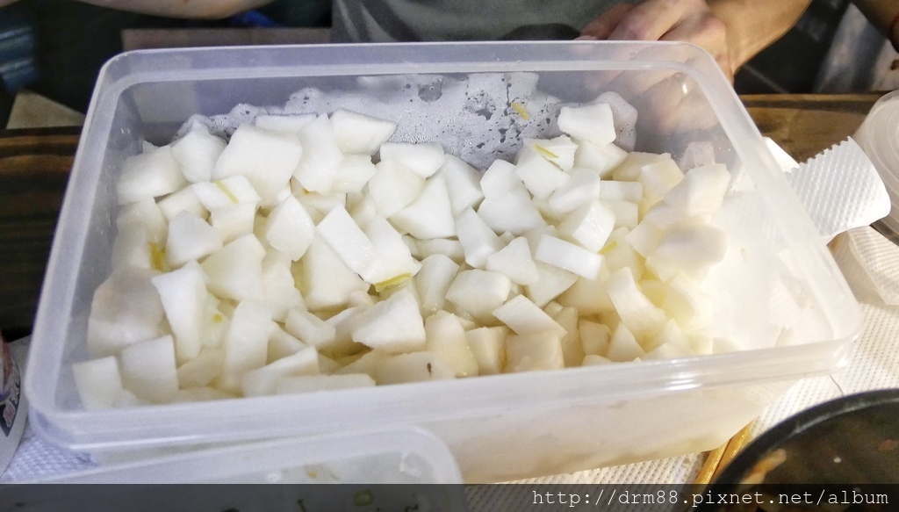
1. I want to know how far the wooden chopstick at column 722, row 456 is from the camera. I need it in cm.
Roughly 25.3 cm.
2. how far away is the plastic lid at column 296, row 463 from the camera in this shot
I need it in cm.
19.6 cm or so.
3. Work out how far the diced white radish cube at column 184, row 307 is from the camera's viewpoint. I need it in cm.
The depth is 23.0 cm.
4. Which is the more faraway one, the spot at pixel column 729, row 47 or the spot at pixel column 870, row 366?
The spot at pixel column 729, row 47 sits farther back.
